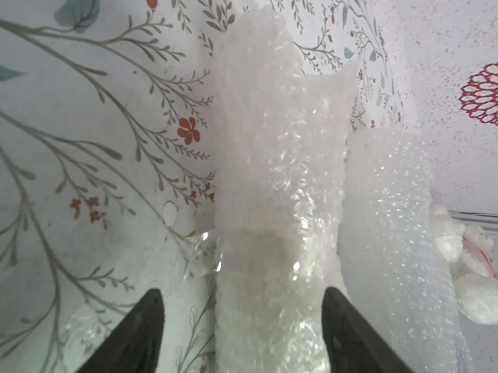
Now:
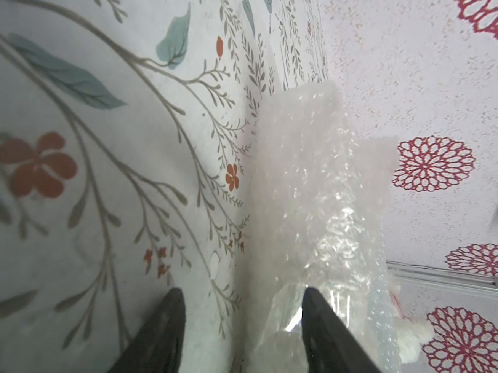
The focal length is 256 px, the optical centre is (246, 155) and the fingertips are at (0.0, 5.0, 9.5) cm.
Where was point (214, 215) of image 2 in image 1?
[164, 168]
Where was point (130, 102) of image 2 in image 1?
[27, 71]
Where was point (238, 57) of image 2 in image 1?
[184, 4]
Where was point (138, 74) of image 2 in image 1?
[35, 43]
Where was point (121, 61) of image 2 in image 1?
[11, 35]
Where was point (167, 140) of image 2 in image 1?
[84, 101]
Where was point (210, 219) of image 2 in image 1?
[159, 171]
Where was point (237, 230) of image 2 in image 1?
[202, 182]
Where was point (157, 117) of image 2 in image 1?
[66, 81]
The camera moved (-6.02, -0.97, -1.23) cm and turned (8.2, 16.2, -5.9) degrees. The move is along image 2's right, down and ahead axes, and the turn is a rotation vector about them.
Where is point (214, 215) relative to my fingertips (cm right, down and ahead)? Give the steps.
Match in image 1: (164, 168)
Lens distortion: small
With the camera's turn undone = (164, 168) rotated by (-8.2, -16.2, 5.9) degrees = (68, 196)
Shift in x = 68 − 214 = -146 px
Pixels from centre = 68 − 246 = -178 px
Depth = (focal length × move right − pixels from centre × move ahead) ÷ shift = (256 × (-6.02) − (-178) × (-1.23)) ÷ (-146) = (-1541.12 − 218.94) ÷ (-146) = -1760.06 ÷ (-146) = 12.1 cm
Right of the camera = (x − centre x) × depth ÷ focal length = (214 − 246) × 12.1 ÷ 256 = -1.5 cm
Down from the camera = (y − centre y) × depth ÷ focal length = (215 − 155) × 12.1 ÷ 256 = 2.8 cm
Offset = (right, down, depth) − fingertips = (-1.5, 2.8, 12.1) − (0.0, 5.0, 9.5) = (-1.5, -2.2, 2.6) cm
Is that point where the fingertips would close? no
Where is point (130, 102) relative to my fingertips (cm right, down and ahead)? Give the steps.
Match in image 1: (27, 71)
Lens distortion: small
With the camera's turn undone = (27, 71) rotated by (-8.2, -16.2, 5.9) degrees = (-112, 55)
Shift in x = -112 − 130 = -242 px
Pixels from centre = -112 − 246 = -358 px
Depth = (focal length × move right − pixels from centre × move ahead) ÷ shift = (256 × (-6.02) − (-358) × (-1.23)) ÷ (-242) = (-1541.12 − 440.34) ÷ (-242) = -1981.46 ÷ (-242) = 8.2 cm
Right of the camera = (x − centre x) × depth ÷ focal length = (130 − 246) × 8.2 ÷ 256 = -3.7 cm
Down from the camera = (y − centre y) × depth ÷ focal length = (102 − 155) × 8.2 ÷ 256 = -1.7 cm
Offset = (right, down, depth) − fingertips = (-3.7, -1.7, 8.2) − (0.0, 5.0, 9.5) = (-3.7, -6.7, -1.3) cm
Is that point where the fingertips would close? no
